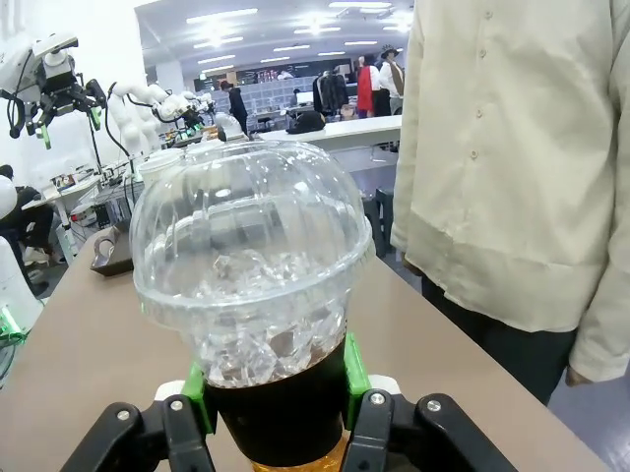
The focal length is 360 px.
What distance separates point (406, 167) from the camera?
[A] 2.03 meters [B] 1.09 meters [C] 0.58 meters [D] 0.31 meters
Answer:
C
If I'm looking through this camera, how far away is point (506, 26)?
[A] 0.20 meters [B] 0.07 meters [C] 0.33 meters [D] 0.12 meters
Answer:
C
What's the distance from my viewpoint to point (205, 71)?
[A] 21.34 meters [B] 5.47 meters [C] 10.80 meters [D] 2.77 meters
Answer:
B
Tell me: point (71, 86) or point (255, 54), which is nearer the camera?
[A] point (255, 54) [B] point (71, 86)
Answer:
B
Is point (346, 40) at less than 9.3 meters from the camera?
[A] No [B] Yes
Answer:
B
